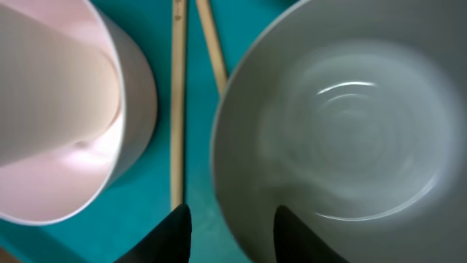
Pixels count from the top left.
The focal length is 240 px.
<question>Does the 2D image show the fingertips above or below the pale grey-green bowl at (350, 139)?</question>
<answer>below</answer>
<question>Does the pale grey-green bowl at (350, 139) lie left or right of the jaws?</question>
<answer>right</answer>
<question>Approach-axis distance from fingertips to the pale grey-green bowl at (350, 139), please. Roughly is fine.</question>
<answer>around 3 centimetres</answer>
